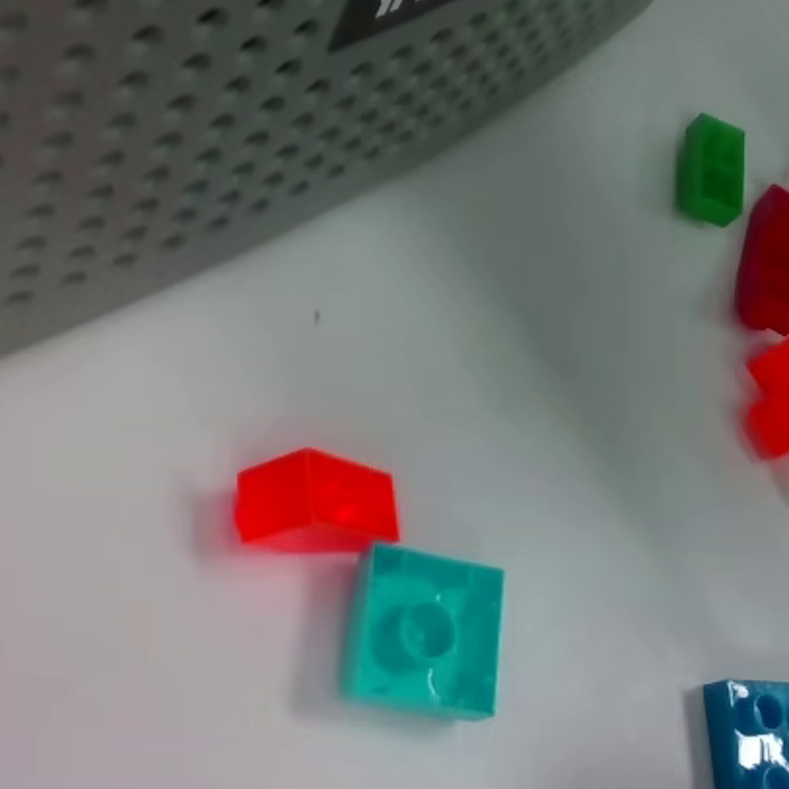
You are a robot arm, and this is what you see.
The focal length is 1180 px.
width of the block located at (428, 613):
34 millimeters
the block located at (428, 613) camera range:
257 millimeters
